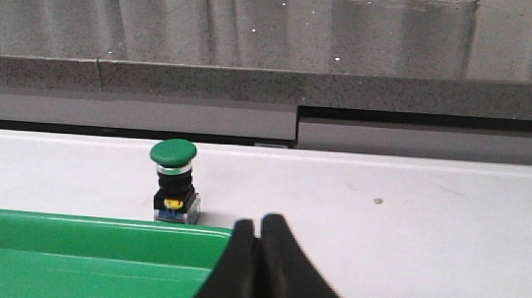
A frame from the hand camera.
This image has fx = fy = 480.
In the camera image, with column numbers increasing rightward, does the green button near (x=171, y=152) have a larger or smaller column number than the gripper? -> smaller
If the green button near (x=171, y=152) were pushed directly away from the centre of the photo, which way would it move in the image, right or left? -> left
